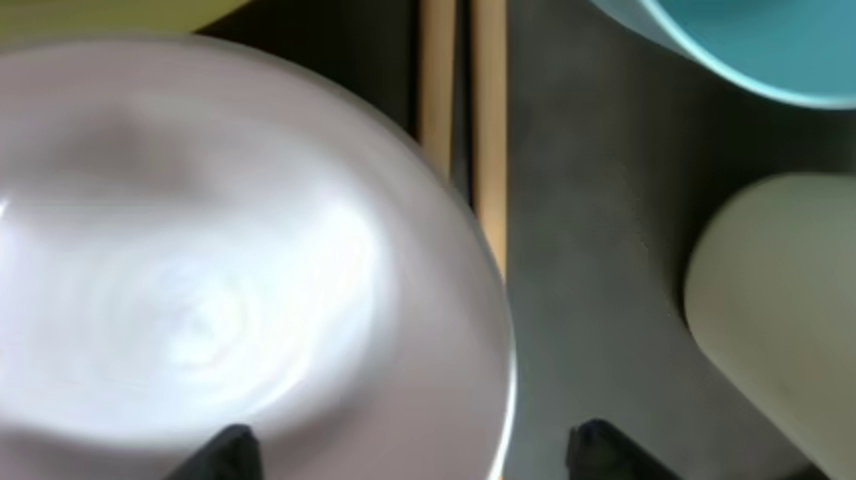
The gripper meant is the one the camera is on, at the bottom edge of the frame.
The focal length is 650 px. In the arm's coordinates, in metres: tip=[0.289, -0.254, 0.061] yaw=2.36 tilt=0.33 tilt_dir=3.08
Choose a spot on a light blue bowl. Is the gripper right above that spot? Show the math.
Light blue bowl: pixel (847, 31)
Where the gripper would land: (343, 319)
Error right in the picture ≈ 0.099 m
Error up in the picture ≈ 0.065 m
Picture right, in the arm's axes = (cos(yaw), sin(yaw)) = (cos(2.36), sin(2.36)) = (-0.710, 0.704)
Picture up, in the arm's axes = (-sin(yaw), cos(yaw)) = (-0.704, -0.710)
Move = error right × picture right + error up × picture up = 0.099 × (-0.710, 0.704) + 0.065 × (-0.704, -0.710) = (-0.116, 0.024) m
Goal = tip + move = (0.289, -0.254) + (-0.116, 0.024) = (0.173, -0.230) m
Length of the move = √((-0.116)² + 0.024²) = 0.118 m
Lined up (within 0.02 m)? 0.118 ≥ 0.02, so no
